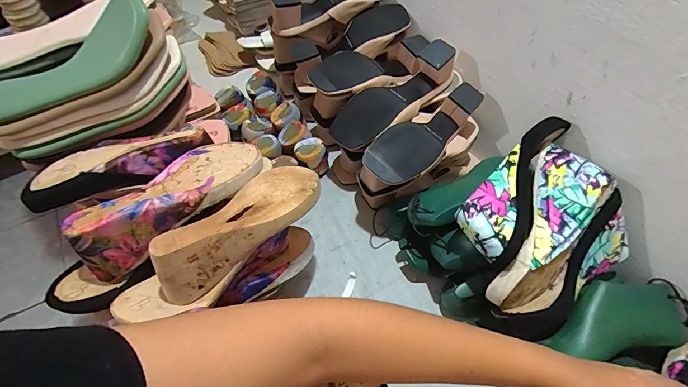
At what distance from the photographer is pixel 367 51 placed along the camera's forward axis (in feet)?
2.281

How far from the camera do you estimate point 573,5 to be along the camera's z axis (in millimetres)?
439

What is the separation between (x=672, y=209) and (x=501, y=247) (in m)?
0.219

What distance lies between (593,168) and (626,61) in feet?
0.416

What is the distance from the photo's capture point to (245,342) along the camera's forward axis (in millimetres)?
231

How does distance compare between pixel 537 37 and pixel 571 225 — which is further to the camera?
pixel 537 37

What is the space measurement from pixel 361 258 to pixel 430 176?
0.193m

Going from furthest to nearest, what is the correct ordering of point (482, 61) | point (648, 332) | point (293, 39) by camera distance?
point (293, 39)
point (482, 61)
point (648, 332)

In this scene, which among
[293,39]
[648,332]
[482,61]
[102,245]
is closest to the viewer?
[102,245]

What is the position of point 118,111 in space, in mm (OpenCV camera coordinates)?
(-292, -106, 474)

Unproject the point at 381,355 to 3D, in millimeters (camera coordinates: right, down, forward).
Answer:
(28, 123, 279)

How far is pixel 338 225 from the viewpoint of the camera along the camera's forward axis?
65.6 cm

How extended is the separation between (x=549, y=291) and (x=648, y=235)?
0.155m

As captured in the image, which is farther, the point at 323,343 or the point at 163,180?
the point at 163,180

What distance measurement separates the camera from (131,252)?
432mm

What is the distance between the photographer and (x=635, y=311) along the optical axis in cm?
46.0

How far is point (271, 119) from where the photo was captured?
0.728m

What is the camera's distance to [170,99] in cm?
49.6

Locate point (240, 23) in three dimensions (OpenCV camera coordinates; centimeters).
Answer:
(-26.1, -42.8, 92.0)

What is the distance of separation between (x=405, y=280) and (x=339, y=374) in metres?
0.334

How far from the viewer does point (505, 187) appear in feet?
1.536

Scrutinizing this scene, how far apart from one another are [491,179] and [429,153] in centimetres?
10.4

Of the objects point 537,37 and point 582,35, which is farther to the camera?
point 537,37
